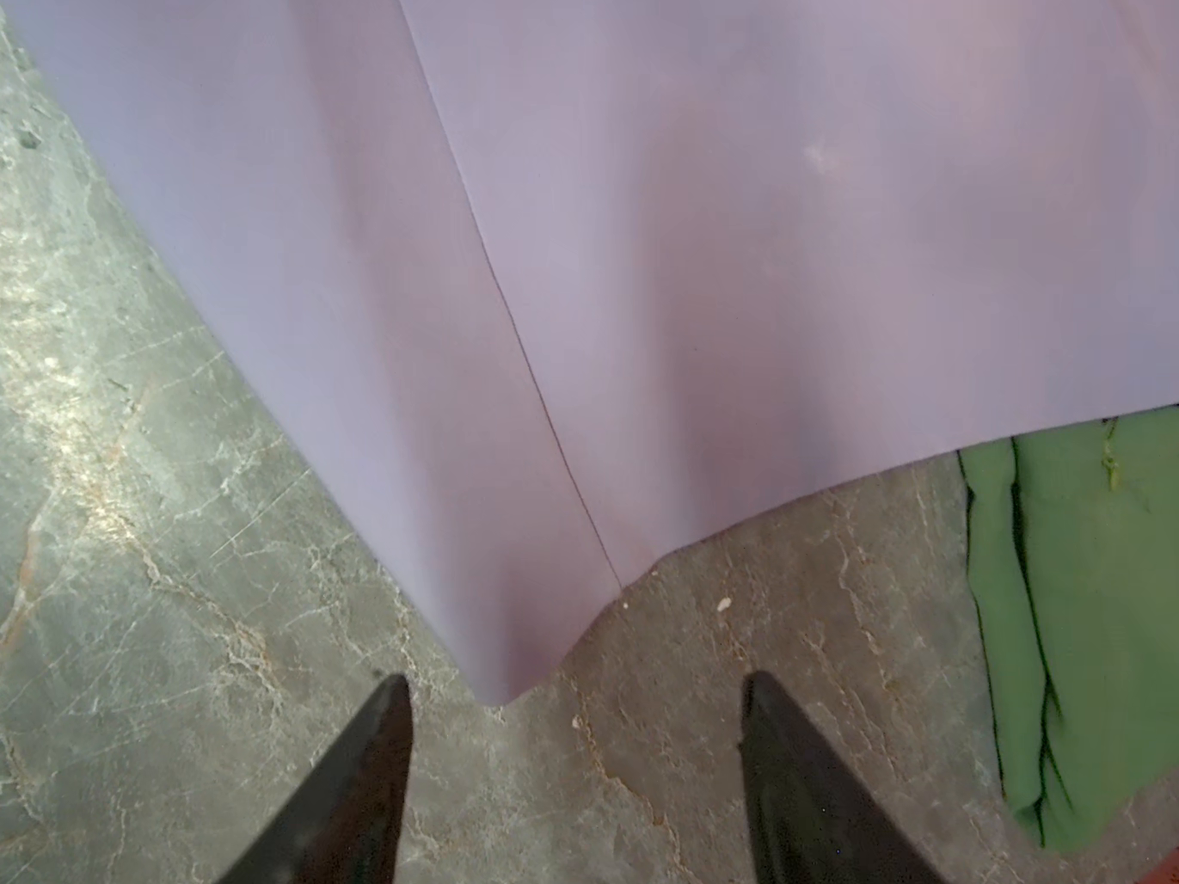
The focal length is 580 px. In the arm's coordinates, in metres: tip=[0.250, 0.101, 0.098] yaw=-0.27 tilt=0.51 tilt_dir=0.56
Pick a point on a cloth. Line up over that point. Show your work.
Cloth: at (1171, 553)
Spot straight below the gripper: (469, 537)
Offset right in the picture ≈ 0.293 m
Offset up in the picture ≈ -0.028 m
Picture right, in the arm's axes = (cos(yaw), sin(yaw)) = (cos(-0.27), sin(-0.27)) = (0.964, -0.267)
Picture up, in the arm's axes = (-sin(yaw), cos(yaw)) = (0.267, 0.964)
Move = offset right × picture right + offset up × picture up = 0.293 × (0.964, -0.267) + (-0.028) × (0.267, 0.964) = (0.275, -0.105) m
Target = tip + move = (0.250, 0.101) + (0.275, -0.105) = (0.525, -0.004) m
Length of the move = √(0.275² + (-0.105)²) = 0.294 m
Lined up already (within 0.02 m)? 0.294 ≥ 0.02, so no
